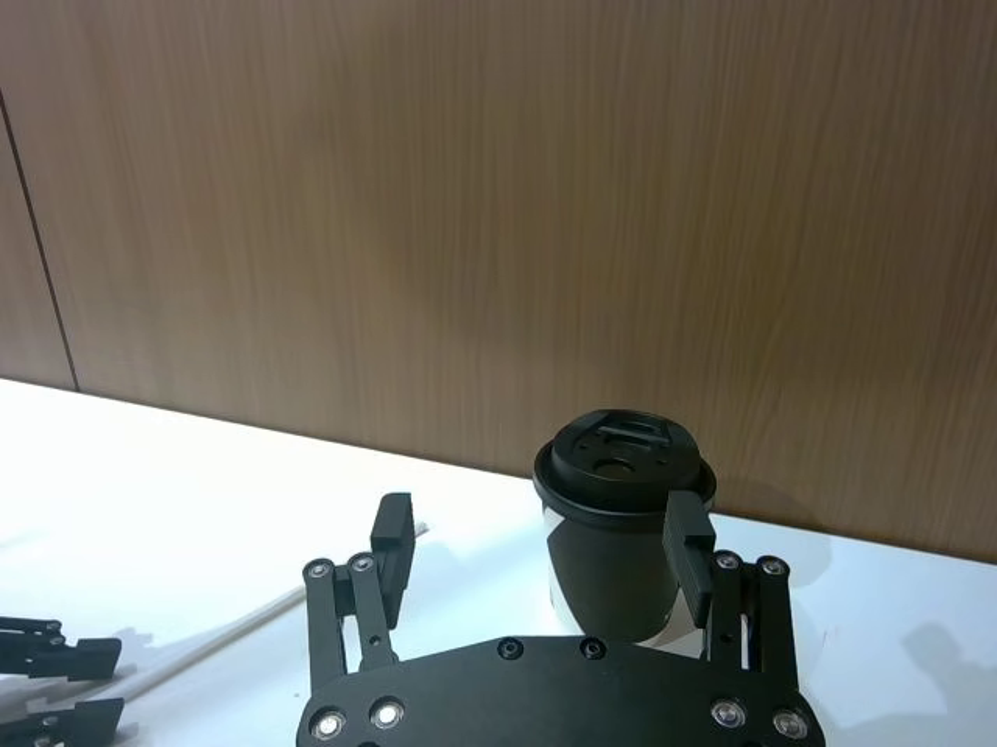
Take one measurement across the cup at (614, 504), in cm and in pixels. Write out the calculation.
Actual size ≈ 11.0 cm
Opposite edges: (574, 619), (646, 414)
Size in pixels = √((646 − 574)² + (619 − 414)²) = 217 px
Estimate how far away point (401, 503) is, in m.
0.17
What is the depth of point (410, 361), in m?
0.48
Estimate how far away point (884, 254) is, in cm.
34.8
